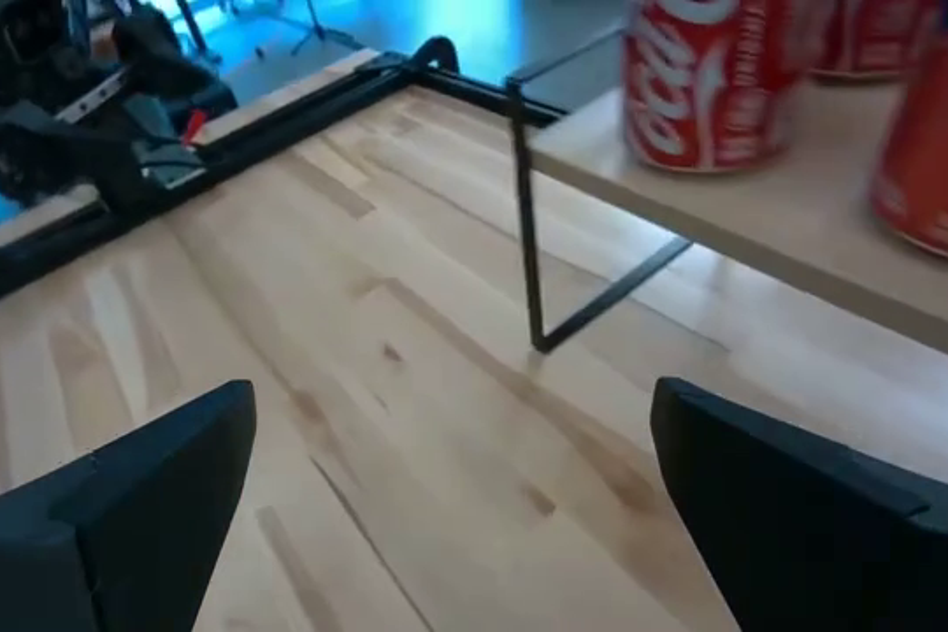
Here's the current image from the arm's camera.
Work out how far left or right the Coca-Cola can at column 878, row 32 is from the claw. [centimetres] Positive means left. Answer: -17.2
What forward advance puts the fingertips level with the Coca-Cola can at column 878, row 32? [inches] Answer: 6.0
